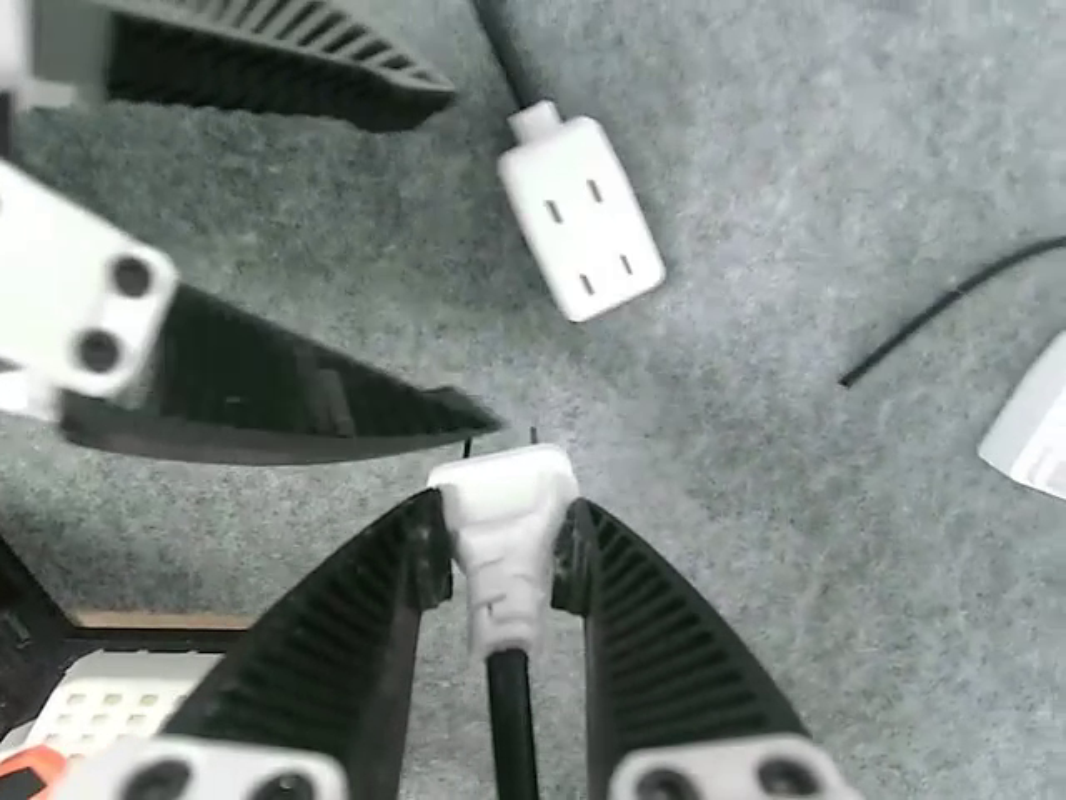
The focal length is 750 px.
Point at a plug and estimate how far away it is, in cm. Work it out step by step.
Location: (500, 490)
Endpoints: (495, 454), (540, 633)
Apparent size = sqrt((540 - 495)**2 + (633 - 454)**2) = 185 px
True size ~ 2.9 cm
Depth = focal length * true size / apparent size = 750 * 2.9 / 185 = 11.8 cm
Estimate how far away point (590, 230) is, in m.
0.199
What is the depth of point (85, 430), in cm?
9.3
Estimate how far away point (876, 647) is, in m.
0.272
